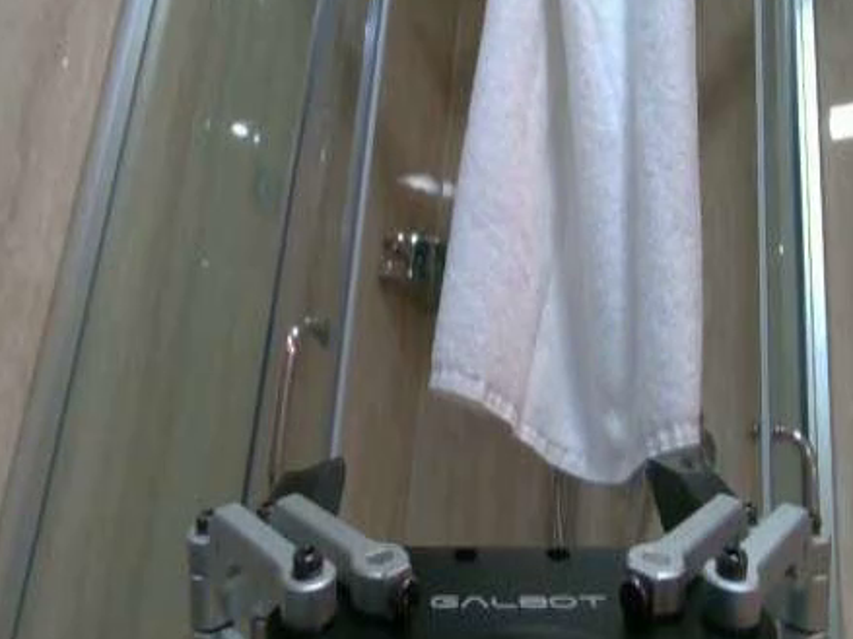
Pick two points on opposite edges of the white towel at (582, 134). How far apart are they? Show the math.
Actual size ≈ 19.9 cm
Edges: (466, 129), (697, 139)
Size in the image = √((697 - 466)² + (139 - 129)²) = 231 px
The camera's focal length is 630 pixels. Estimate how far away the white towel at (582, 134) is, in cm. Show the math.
Distance from the camera = focal length × actual size / size in the image = 630 × 19.9 / 231 = 54.3 cm
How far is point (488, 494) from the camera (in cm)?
141.1
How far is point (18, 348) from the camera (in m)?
0.802
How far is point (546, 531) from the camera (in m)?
1.306
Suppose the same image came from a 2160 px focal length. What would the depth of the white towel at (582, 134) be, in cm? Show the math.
Distance from the camera = focal length × actual size / size in the image = 2160 × 19.9 / 231 = 186.1 cm
